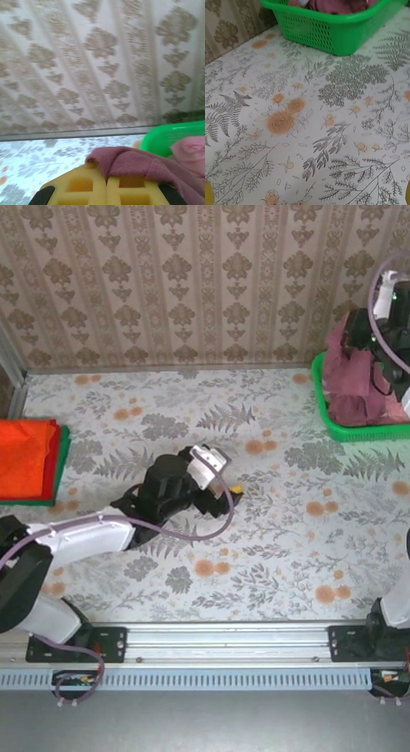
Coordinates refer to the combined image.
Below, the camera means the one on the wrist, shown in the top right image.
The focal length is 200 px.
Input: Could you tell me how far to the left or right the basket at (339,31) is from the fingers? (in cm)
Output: right 5.6
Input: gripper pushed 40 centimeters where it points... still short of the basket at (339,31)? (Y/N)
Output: N
